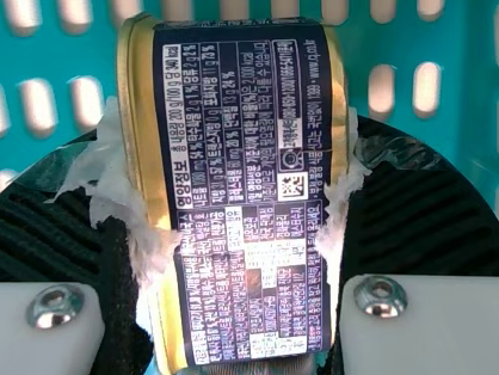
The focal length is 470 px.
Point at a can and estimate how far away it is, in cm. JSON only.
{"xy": [235, 105], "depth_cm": 10.1}
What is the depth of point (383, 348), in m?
0.063
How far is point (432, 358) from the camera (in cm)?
6.1
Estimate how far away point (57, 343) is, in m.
0.062
